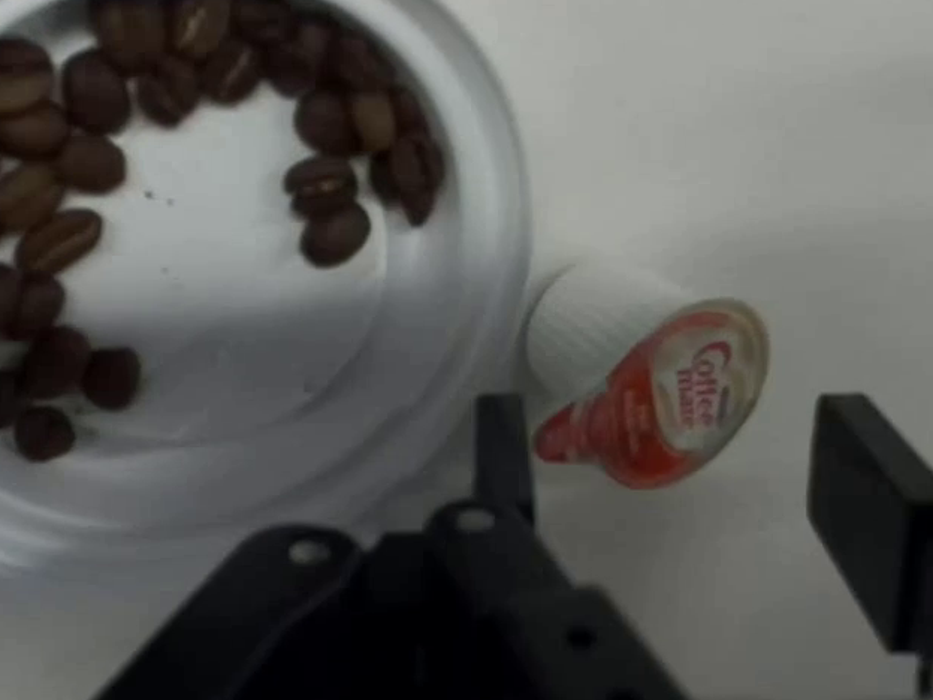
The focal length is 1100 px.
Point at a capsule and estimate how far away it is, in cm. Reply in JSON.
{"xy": [710, 377], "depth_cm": 17.7}
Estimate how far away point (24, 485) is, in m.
0.151
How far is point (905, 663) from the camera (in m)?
0.310
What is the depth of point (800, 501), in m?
0.253
